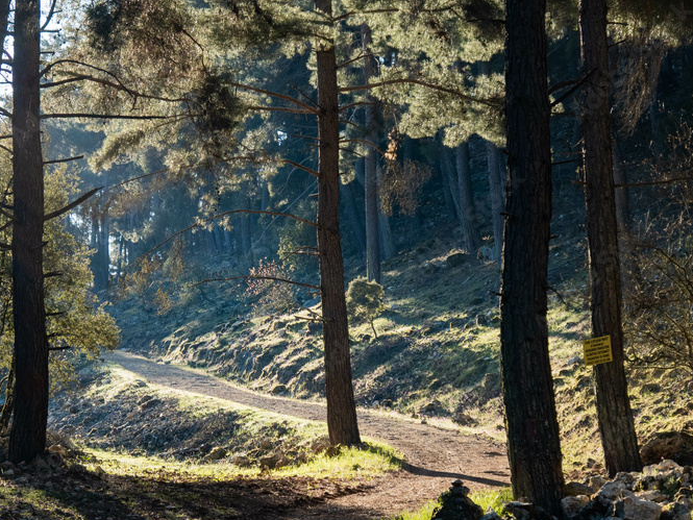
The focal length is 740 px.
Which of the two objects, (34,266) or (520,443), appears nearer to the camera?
(520,443)

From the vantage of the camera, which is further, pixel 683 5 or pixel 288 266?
pixel 288 266

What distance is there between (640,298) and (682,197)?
1551 mm

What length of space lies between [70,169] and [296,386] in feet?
36.8

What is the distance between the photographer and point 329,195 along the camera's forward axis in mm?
13629

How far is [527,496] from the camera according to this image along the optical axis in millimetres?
7057

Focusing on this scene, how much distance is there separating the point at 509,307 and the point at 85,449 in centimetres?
1603

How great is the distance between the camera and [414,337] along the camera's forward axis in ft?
86.6

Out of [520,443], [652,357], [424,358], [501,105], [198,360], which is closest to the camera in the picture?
[520,443]

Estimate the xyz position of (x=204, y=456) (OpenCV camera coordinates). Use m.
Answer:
(-3.64, 5.06, 18.77)

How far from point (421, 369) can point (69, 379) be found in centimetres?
1086

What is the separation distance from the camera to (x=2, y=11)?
35.5 feet

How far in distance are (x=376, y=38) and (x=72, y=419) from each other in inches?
796

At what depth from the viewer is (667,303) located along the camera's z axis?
31.1 ft

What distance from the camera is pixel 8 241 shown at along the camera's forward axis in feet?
51.8

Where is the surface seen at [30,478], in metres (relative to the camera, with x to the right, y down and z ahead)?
(-4.21, 2.92, 9.71)

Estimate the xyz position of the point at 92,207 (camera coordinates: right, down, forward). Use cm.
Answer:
(-426, -86, 1250)

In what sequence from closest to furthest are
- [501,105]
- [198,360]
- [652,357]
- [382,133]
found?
1. [652,357]
2. [501,105]
3. [382,133]
4. [198,360]

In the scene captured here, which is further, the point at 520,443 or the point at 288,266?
the point at 288,266

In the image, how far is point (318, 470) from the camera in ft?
41.3

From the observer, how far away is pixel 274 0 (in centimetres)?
1111

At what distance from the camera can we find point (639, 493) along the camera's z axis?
736 cm

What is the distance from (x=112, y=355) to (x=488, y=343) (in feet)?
76.9
